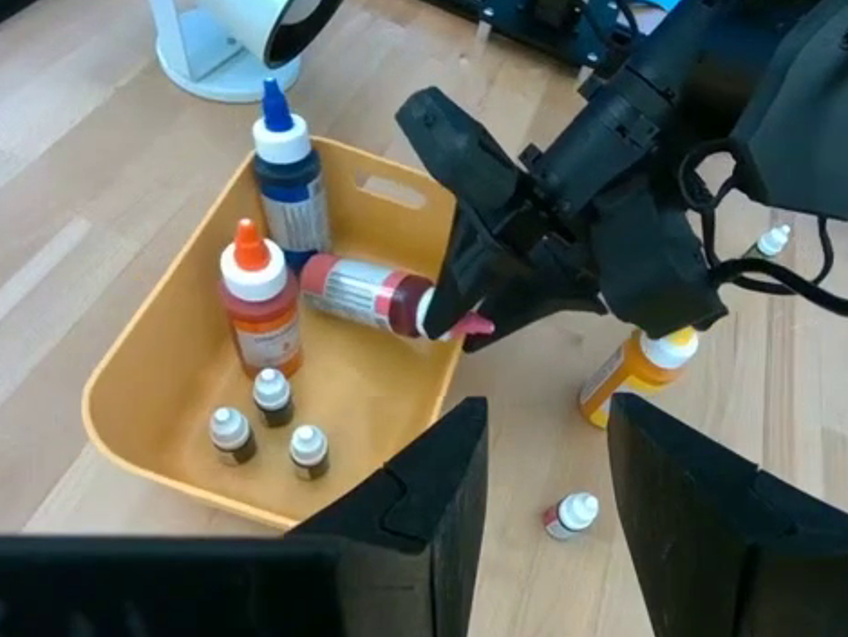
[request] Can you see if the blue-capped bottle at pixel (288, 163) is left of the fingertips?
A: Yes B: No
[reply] A: Yes
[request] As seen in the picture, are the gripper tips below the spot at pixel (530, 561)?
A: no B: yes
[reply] A: no
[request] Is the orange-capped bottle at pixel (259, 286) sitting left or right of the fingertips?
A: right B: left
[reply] B: left
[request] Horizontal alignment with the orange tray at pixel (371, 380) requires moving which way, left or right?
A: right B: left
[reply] B: left
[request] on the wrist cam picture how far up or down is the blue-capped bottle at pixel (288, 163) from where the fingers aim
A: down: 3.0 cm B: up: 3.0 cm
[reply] B: up: 3.0 cm
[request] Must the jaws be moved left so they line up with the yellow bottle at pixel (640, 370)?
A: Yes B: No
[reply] B: No
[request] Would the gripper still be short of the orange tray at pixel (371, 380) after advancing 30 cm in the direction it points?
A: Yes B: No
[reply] B: No
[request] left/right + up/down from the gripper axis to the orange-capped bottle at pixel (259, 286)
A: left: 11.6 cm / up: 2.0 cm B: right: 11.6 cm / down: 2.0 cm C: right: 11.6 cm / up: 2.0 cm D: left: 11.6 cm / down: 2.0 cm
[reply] D: left: 11.6 cm / down: 2.0 cm
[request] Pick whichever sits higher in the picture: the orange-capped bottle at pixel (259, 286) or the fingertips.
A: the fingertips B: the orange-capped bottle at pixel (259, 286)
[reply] B: the orange-capped bottle at pixel (259, 286)
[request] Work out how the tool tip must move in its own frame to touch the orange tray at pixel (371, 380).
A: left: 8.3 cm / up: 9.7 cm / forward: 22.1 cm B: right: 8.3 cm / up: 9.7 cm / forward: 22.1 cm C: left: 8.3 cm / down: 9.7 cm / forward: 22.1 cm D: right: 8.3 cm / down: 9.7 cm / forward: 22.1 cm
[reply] C: left: 8.3 cm / down: 9.7 cm / forward: 22.1 cm
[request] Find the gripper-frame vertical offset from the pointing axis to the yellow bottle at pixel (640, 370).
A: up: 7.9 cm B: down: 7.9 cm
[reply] B: down: 7.9 cm
